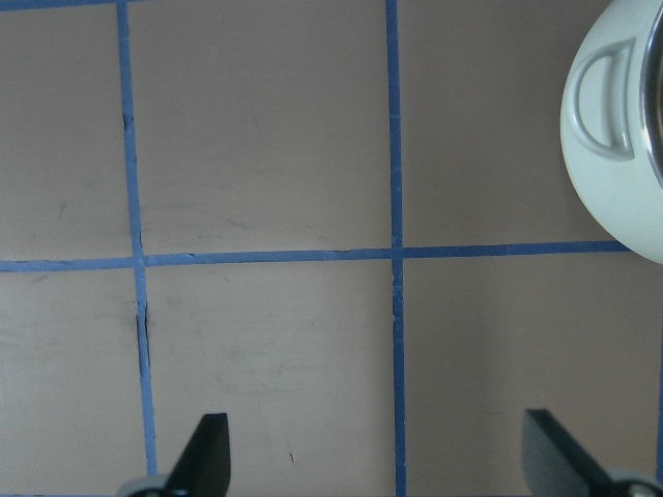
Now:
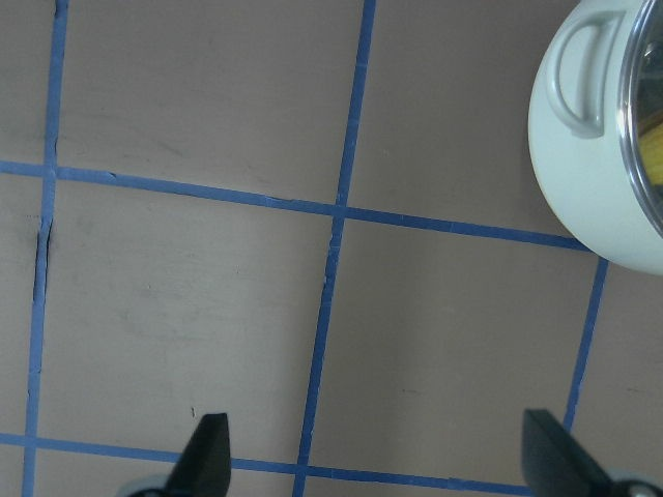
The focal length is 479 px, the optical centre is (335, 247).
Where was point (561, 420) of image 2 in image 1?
[653, 423]
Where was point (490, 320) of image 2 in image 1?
[561, 333]
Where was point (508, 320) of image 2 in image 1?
[579, 331]
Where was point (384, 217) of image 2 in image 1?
[440, 252]
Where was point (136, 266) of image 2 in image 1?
[222, 332]
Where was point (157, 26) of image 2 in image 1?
[210, 120]
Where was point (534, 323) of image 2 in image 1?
[606, 330]
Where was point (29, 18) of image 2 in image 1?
[103, 134]
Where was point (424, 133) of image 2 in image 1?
[463, 167]
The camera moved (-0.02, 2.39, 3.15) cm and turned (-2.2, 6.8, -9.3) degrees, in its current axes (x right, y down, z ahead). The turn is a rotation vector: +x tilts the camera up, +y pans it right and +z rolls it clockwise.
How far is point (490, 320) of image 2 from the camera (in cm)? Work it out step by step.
Same point in image 1: (561, 333)
Lens distortion: small
Without the rotation = (561, 333) rotated by (2.2, -6.8, 9.3) degrees = (480, 340)
Disparity in y = 340 - 320 = 20 px
Pixels from centre = 340 - 247 = 93 px
Depth = (focal length * move down - pixels from centre * move ahead) / disparity = (479 * 2.39 - 93 * 3.15) / 20 = (1144.81 - 292.95) / 20 = 851.86 / 20 = 42.6 cm
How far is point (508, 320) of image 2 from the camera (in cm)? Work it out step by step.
Same point in image 1: (579, 331)
Lens distortion: small
Without the rotation = (579, 331) rotated by (2.2, -6.8, 9.3) degrees = (496, 340)
Disparity in y = 340 - 320 = 20 px
Pixels from centre = 340 - 247 = 93 px
Depth = (focal length * move down - pixels from centre * move ahead) / disparity = (479 * 2.39 - 93 * 3.15) / 20 = (1144.81 - 292.95) / 20 = 851.86 / 20 = 42.6 cm
